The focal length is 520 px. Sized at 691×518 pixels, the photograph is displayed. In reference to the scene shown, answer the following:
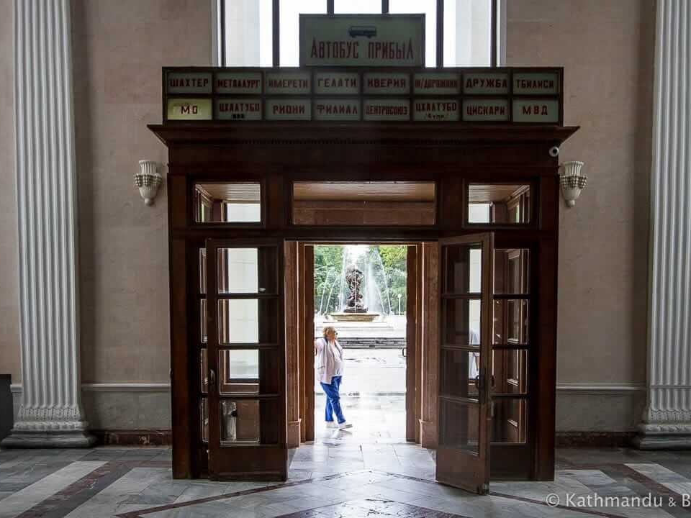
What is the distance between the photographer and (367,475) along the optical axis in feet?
17.6

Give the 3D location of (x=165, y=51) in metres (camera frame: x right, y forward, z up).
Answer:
(-2.21, 6.46, 2.55)

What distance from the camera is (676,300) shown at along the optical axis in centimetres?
621

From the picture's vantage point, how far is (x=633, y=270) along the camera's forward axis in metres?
6.34

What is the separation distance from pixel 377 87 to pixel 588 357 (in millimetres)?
4111

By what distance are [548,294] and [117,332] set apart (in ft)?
16.6

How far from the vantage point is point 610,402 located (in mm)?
6325

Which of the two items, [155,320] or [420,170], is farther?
[155,320]

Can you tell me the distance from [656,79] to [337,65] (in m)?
3.95

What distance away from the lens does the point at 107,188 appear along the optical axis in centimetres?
651

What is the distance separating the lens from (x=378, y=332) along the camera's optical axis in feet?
53.9

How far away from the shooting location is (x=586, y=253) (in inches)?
249

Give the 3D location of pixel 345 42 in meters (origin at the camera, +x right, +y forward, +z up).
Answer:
(0.00, 5.21, 2.16)

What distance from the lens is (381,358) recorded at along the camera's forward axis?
1349 centimetres

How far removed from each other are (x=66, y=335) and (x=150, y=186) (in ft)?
6.83

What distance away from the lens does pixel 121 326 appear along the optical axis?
6.51 m

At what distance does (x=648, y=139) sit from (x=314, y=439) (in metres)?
5.64

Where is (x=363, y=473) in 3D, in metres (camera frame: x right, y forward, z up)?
(0.19, 5.45, -2.24)

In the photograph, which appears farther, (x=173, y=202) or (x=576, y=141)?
(x=576, y=141)

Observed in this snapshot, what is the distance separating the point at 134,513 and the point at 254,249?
256 centimetres

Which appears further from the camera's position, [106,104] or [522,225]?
[106,104]
